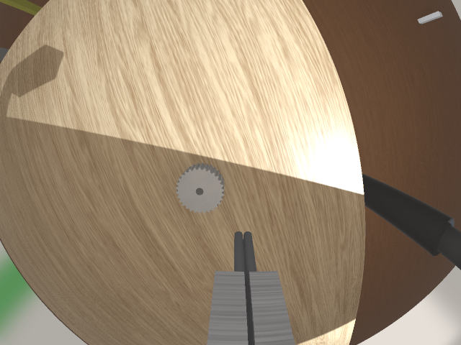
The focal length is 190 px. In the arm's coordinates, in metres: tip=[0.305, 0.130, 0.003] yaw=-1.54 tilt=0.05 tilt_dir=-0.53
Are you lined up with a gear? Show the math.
Gear: pixel (203, 182)
Where the gripper would land: (239, 215)
Offset right in the image ~ -0.032 m
Offset up in the image ~ 0.039 m
Image right, in the arm's axes = (cos(yaw), sin(yaw)) = (cos(-1.54), sin(-1.54)) = (0.031, -1.000)
Image up, in the arm's axes = (-sin(yaw), cos(yaw)) = (1.000, 0.031)
Move = offset right * image right + offset up * image up = -0.032 * (0.031, -1.000) + 0.039 * (1.000, 0.031) = (0.038, 0.033) m
New position = tip + move = (0.305, 0.130) + (0.038, 0.033) = (0.343, 0.163) m
Length of the move = sqrt(0.038**2 + 0.033**2) = 0.050 m
Lined up (within 0.02 m)? 0.050 >= 0.02, so no
